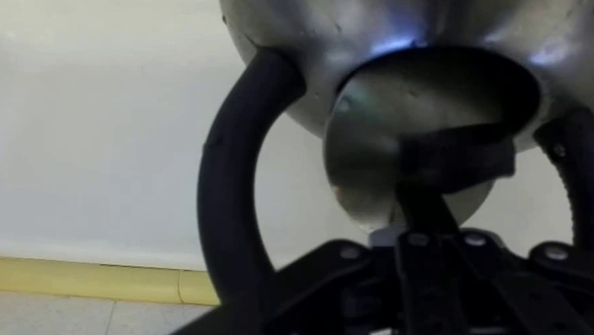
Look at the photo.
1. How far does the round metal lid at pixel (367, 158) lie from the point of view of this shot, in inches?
approx. 6.0 in
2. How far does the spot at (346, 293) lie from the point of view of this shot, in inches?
approx. 4.5 in
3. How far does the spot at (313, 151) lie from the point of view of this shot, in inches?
approx. 13.2 in
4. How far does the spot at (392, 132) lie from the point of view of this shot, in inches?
approx. 5.8 in
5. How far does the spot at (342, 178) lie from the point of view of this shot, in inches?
approx. 6.3 in
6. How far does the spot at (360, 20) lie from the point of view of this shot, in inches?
approx. 5.1 in
